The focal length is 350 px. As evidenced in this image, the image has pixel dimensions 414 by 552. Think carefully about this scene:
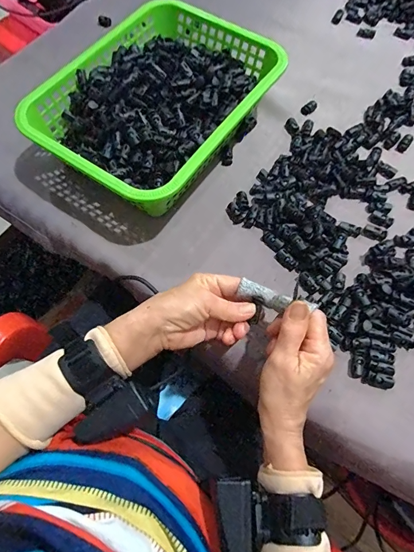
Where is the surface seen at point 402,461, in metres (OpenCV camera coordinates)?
(0.188, 0.179, 0.332)

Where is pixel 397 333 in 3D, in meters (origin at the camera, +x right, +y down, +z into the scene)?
(0.205, 0.062, 0.377)

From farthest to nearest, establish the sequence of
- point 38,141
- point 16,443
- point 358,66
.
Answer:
point 358,66
point 38,141
point 16,443

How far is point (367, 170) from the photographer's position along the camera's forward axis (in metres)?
0.474

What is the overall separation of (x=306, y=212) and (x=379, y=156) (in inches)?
6.23

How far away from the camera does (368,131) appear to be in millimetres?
508

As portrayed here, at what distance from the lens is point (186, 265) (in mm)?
413

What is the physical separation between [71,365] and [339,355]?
270 millimetres

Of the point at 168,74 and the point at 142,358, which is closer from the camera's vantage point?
the point at 142,358

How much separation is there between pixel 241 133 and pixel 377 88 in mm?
234

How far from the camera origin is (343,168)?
1.543 ft

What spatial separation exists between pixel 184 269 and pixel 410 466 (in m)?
0.303

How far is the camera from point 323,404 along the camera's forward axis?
0.353 m

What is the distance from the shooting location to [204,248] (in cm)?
42.5

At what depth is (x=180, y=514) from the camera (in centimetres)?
29.9

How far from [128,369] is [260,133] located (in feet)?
1.227

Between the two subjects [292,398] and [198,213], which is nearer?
[292,398]

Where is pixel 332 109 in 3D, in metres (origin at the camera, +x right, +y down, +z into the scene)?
(0.183, -0.243, 0.528)

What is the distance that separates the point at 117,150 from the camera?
41.0 cm

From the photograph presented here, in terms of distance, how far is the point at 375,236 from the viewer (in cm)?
43.4

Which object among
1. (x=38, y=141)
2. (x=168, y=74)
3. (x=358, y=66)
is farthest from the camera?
(x=358, y=66)

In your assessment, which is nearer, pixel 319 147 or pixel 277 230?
pixel 277 230

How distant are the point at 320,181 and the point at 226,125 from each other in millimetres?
145
